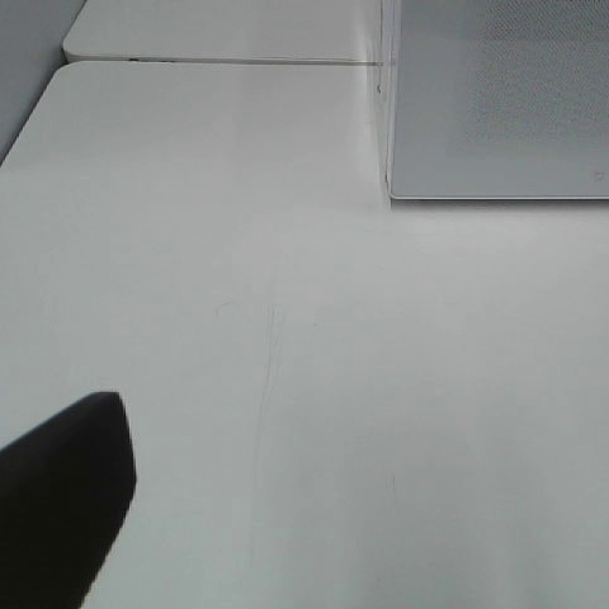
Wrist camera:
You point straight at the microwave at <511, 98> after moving 91 millimeters to the right and 32 millimeters up.
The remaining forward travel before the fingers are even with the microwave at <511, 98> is 366 millimeters.
